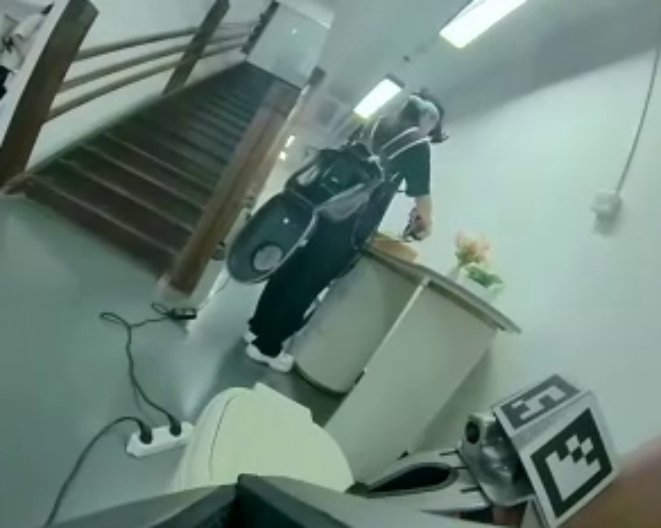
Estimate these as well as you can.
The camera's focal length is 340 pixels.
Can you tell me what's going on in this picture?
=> A tilted indoor view shows a person in dark clothes with a bag standing at a small counter with flowers on it, near a wooden staircase and a power strip on the floor.
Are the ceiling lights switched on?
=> Yes, they are.
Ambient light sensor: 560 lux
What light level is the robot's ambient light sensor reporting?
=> The ambient light sensor reads 560 lux.
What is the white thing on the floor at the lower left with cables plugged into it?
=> A power strip.
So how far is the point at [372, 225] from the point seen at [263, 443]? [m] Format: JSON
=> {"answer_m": 1.37}
